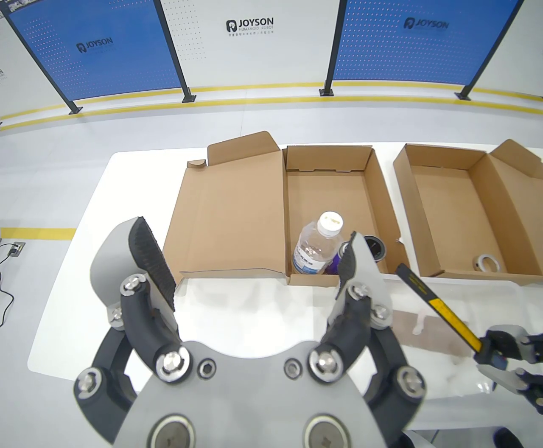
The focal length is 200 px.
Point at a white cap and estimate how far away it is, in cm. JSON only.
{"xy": [331, 221], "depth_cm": 26.3}
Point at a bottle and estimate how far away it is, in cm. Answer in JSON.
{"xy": [319, 242], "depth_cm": 28.8}
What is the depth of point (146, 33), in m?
1.720
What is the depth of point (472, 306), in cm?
36.0
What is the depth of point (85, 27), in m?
1.622
